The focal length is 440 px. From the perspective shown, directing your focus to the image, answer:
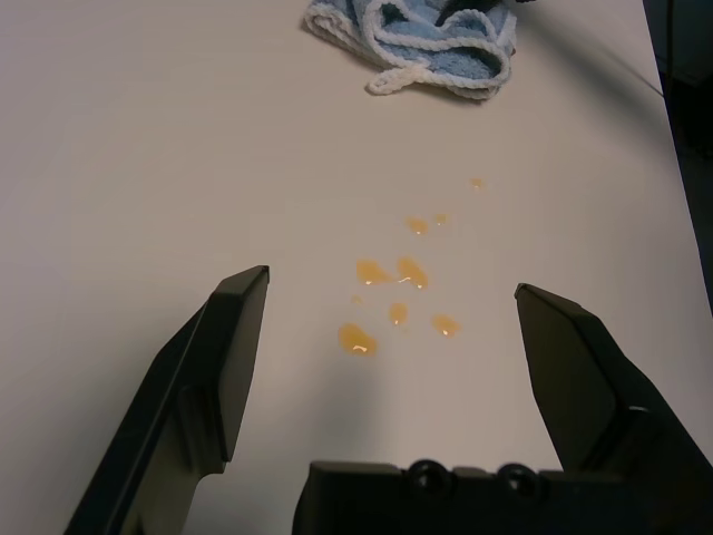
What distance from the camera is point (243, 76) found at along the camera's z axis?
28.7 cm

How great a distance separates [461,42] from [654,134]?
0.679 ft

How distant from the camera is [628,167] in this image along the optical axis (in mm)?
357

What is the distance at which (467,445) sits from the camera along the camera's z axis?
0.205 metres

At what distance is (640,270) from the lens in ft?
0.990

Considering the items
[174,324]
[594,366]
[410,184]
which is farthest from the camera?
[410,184]

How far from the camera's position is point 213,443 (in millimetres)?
84

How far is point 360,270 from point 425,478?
181mm

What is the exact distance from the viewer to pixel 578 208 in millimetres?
314

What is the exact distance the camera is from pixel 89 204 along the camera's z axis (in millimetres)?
219

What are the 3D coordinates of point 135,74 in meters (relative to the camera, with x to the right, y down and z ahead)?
(-0.135, -0.120, 0.266)

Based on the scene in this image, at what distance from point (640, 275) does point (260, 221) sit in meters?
0.255

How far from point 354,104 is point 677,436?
276 mm

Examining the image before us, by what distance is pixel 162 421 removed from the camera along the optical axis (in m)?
0.069

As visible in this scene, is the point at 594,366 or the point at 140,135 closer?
the point at 594,366

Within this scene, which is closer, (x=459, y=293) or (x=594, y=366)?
(x=594, y=366)

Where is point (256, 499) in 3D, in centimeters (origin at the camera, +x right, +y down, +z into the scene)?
(-4.0, 9.2, 17.5)

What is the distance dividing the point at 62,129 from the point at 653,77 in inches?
20.50

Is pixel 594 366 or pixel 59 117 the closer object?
pixel 594 366

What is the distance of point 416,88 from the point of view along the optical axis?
1.089ft

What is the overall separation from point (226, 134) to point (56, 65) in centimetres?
10.5

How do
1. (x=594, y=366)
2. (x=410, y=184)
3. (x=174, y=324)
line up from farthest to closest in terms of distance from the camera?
(x=410, y=184), (x=174, y=324), (x=594, y=366)

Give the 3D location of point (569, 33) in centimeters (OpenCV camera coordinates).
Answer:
(21.5, -23.8, 44.0)
